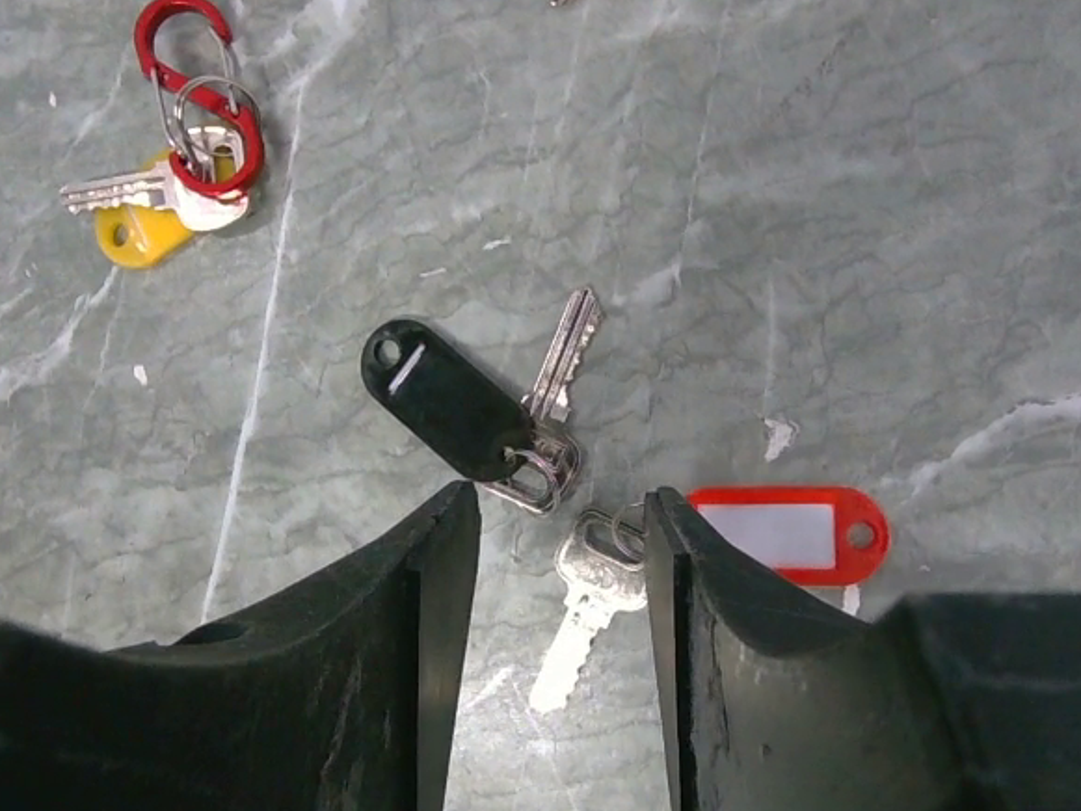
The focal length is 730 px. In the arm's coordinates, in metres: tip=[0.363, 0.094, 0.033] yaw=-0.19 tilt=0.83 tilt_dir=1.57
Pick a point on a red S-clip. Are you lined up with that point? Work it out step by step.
Red S-clip: at (175, 4)
Where the gripper would land if lowered vertically: (596, 473)
Gap right in the picture ~ -0.102 m
Gap up in the picture ~ 0.113 m
Picture right, in the arm's axes = (cos(yaw), sin(yaw)) = (cos(-0.19), sin(-0.19)) = (0.982, -0.189)
Picture up, in the arm's axes = (-sin(yaw), cos(yaw)) = (0.189, 0.982)
Move = gap right * picture right + gap up * picture up = -0.102 * (0.982, -0.189) + 0.113 * (0.189, 0.982) = (-0.079, 0.130) m
Target = tip + move = (0.363, 0.094) + (-0.079, 0.130) = (0.284, 0.224) m
Length of the move = sqrt((-0.079)**2 + 0.130**2) = 0.152 m
Lined up (within 0.02 m)? 0.152 >= 0.02, so no
